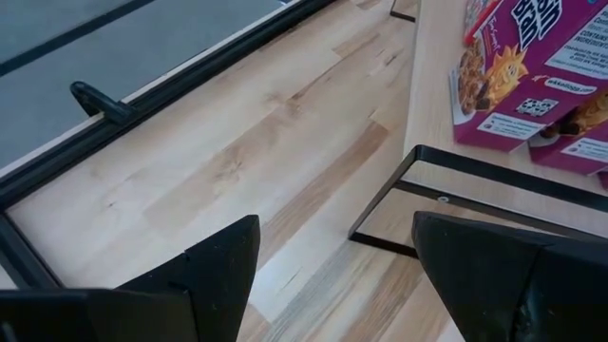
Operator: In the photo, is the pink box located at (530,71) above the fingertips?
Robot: Yes.
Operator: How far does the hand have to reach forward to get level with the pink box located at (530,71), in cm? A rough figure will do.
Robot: 8 cm more.
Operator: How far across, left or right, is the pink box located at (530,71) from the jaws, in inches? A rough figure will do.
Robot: Around 4 in to the right.
